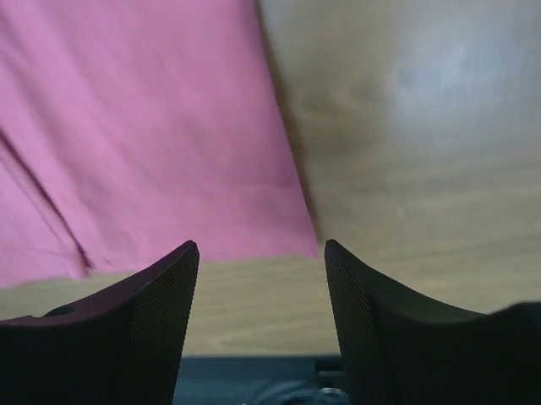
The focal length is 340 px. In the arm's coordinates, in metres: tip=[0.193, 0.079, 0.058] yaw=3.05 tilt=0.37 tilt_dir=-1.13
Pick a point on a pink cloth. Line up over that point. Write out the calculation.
Pink cloth: at (144, 141)
Going straight down, the gripper lands at: (276, 202)
Offset right in the image: about -0.069 m
Offset up in the image: about 0.032 m
Image right, in the arm's axes = (cos(yaw), sin(yaw)) = (cos(3.05), sin(3.05)) = (-0.996, 0.091)
Image up, in the arm's axes = (-sin(yaw), cos(yaw)) = (-0.091, -0.996)
Move = offset right * image right + offset up * image up = -0.069 * (-0.996, 0.091) + 0.032 * (-0.091, -0.996) = (0.066, -0.038) m
Target = tip + move = (0.193, 0.079) + (0.066, -0.038) = (0.259, 0.041) m
Distance to move = sqrt(0.066^2 + (-0.038)^2) = 0.076 m
Lined up before the move (within 0.02 m)? 0.076 >= 0.02, so no
